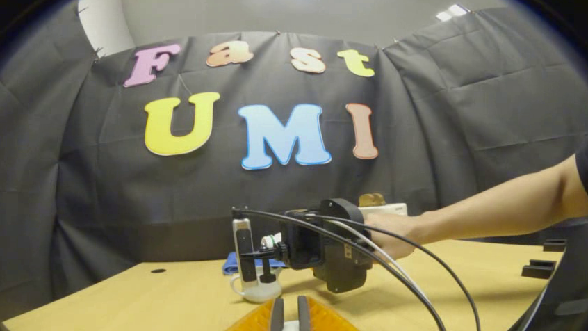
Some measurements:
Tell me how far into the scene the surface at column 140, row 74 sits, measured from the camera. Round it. 37 inches
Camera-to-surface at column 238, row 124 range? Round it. 38 inches
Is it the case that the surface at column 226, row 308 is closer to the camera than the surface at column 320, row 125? yes
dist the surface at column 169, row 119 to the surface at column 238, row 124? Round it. 13 inches
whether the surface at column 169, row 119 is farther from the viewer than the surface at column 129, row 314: yes
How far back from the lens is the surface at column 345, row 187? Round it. 39 inches
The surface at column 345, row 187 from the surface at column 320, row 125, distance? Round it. 14 inches
